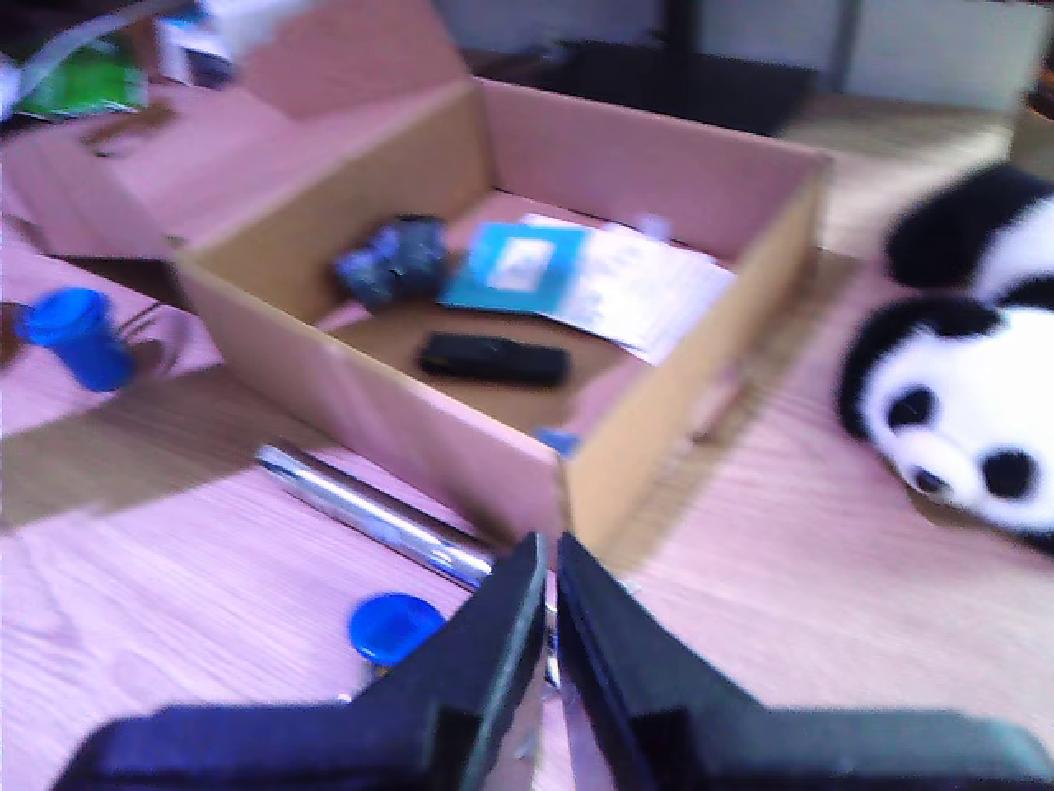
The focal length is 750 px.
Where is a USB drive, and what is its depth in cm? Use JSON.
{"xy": [491, 356], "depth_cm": 33.7}
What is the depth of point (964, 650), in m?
0.236
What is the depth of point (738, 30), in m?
0.527
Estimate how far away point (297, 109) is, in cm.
54.1
